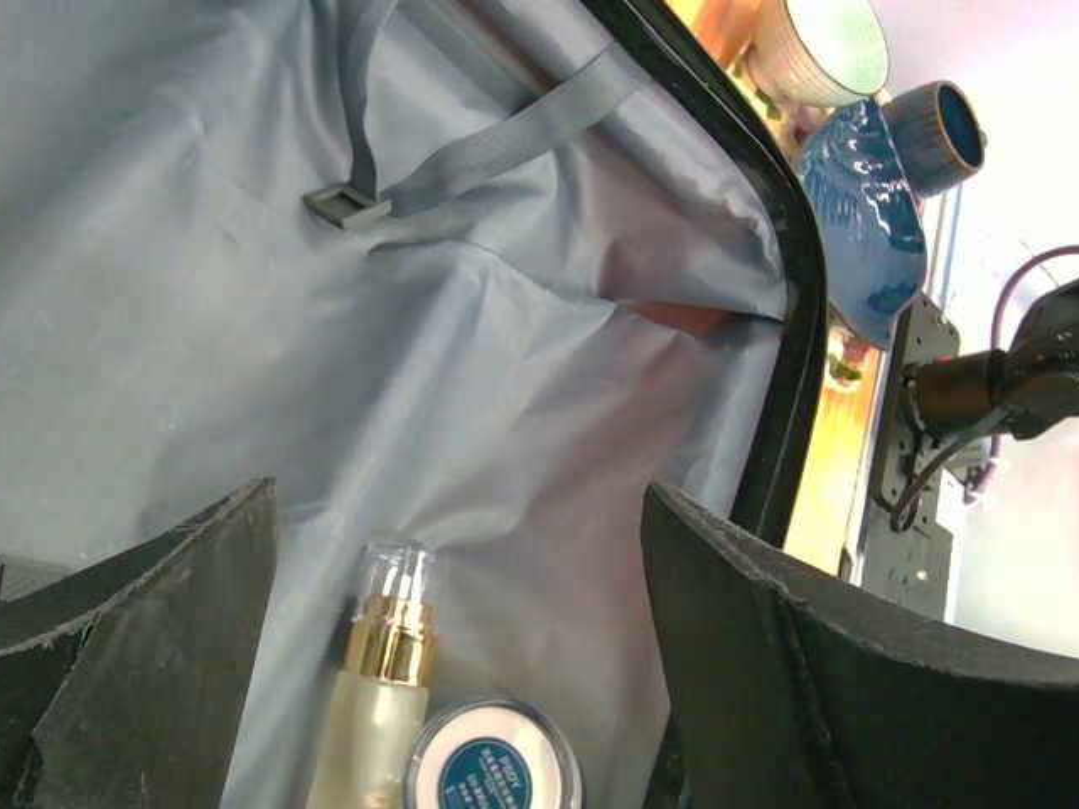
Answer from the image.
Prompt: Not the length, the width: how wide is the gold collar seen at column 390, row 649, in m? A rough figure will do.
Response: 0.03 meters

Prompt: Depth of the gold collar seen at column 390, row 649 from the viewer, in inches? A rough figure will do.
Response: 11 inches

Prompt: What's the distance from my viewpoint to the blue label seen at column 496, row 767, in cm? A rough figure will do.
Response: 26 centimeters

